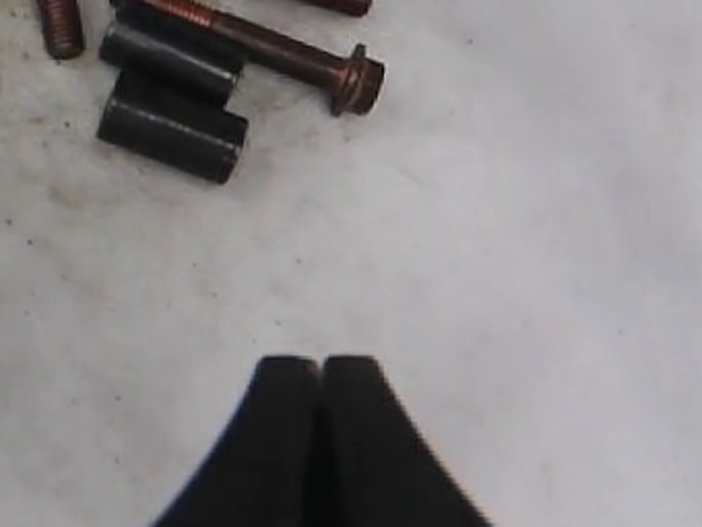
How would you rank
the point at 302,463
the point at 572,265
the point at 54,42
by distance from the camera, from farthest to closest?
1. the point at 572,265
2. the point at 54,42
3. the point at 302,463

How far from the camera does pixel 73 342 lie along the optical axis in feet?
0.768

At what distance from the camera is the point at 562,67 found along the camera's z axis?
0.298m

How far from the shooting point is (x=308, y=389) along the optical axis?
0.349 feet

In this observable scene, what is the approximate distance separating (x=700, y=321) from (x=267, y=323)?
125mm

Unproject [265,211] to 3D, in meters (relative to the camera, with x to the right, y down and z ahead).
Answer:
(-0.022, -0.013, 0.257)

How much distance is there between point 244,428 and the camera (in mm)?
98

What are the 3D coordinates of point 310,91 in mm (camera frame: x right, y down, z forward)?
(-11, -46, 269)

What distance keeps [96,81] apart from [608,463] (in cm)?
16.3

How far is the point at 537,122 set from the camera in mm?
291

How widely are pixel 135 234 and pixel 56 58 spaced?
0.048 m

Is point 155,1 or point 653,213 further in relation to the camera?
point 653,213

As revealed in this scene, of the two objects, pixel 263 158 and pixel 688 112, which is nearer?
pixel 263 158

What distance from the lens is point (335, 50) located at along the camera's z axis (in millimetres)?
273

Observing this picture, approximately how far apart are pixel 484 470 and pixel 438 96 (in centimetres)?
9.9

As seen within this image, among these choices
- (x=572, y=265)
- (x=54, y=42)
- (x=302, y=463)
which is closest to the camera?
(x=302, y=463)

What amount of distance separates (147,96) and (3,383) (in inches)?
2.85

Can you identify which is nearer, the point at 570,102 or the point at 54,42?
the point at 54,42

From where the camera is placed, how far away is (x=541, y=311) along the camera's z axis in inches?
10.93

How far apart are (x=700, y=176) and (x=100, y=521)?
19.3 centimetres

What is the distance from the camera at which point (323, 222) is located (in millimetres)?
262

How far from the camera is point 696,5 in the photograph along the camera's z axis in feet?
1.052

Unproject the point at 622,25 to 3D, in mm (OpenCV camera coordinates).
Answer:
(82, -72, 309)
